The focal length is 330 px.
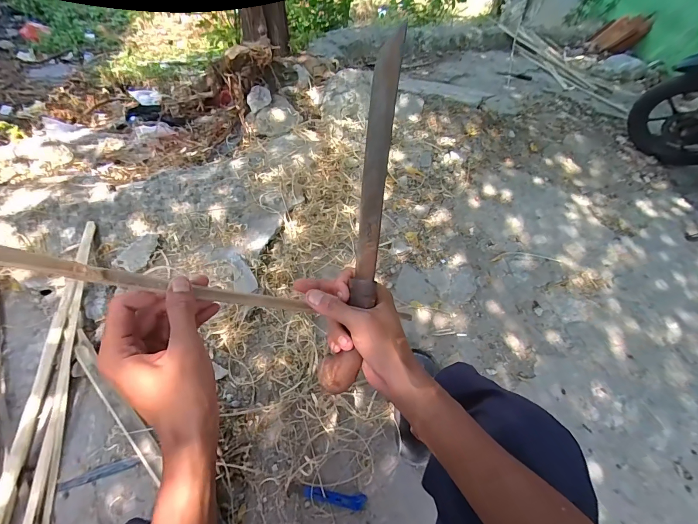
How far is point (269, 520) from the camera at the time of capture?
0.742 meters

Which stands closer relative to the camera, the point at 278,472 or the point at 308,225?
the point at 278,472

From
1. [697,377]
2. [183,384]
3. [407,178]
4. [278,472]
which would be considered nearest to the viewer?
[183,384]

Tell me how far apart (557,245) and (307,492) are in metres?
1.264

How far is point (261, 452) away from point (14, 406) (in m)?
0.660

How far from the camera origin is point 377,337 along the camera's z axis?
0.331 m

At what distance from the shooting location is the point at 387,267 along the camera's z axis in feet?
3.948

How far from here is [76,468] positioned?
0.773 m

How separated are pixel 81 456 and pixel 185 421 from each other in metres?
0.800

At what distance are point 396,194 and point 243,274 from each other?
0.746m

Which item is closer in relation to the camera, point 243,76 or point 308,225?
point 308,225

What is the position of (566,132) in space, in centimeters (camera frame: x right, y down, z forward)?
(131.7, -78.6, 203.4)

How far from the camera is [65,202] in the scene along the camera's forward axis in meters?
1.121

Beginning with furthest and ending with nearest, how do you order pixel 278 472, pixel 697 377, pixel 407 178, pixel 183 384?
pixel 407 178 > pixel 697 377 > pixel 278 472 > pixel 183 384

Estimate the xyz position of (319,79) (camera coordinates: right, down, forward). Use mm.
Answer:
(-149, -924, 1692)

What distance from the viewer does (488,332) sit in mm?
1098

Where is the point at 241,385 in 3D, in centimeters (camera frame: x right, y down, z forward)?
(-29.1, 33.3, 90.1)

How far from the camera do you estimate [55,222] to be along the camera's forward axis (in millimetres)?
1093

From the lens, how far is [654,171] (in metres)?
1.845

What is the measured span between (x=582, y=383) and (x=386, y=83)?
1088mm

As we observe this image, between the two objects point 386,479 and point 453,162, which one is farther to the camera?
point 453,162

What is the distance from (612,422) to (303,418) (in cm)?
87.0

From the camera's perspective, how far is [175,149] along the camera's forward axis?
156.9cm
